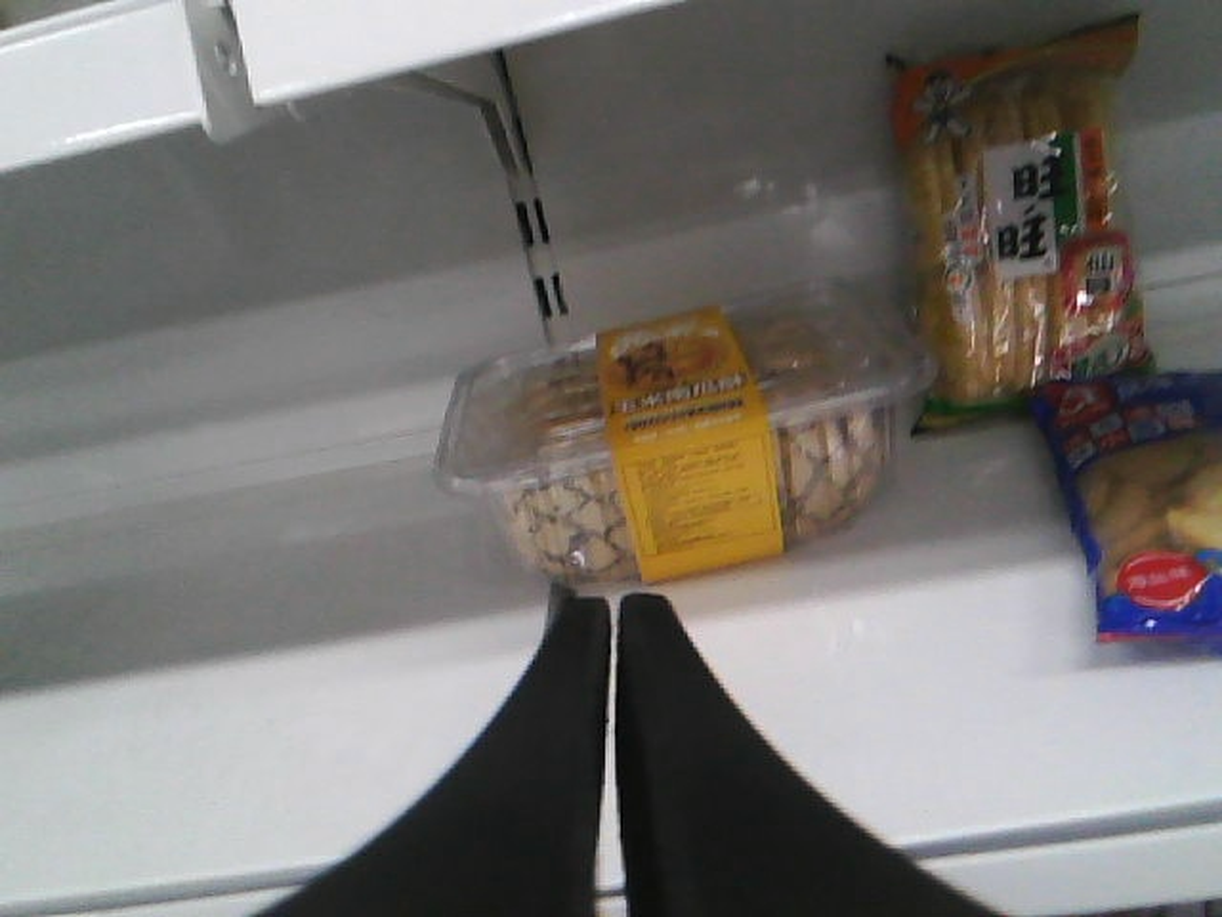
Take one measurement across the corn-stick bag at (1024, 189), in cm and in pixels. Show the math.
True size ≈ 18.3 cm
Endpoints: (1013, 51), (1041, 382)
Size in the image = √((1041 - 1013)² + (382 - 51)²) = 332 px
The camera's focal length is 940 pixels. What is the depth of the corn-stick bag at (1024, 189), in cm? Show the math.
Distance from the camera = focal length · true size / size in the image = 940 · 18.3 / 332 = 51.8 cm
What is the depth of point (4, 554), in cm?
70.5
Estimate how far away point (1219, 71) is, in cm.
54.9
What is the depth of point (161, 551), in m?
0.649
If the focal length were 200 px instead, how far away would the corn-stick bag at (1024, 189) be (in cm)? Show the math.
Distance from the camera = focal length · true size / size in the image = 200 · 18.3 / 332 = 11.0 cm
